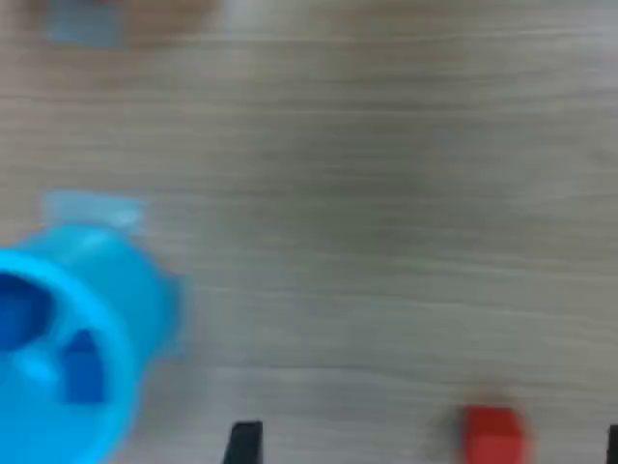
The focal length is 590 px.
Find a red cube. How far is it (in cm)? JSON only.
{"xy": [494, 434], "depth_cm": 27.3}
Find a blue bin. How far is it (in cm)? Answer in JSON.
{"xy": [89, 304], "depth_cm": 21.1}
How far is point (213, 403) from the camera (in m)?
0.30
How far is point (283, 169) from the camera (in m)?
0.27
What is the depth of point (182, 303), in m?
0.29
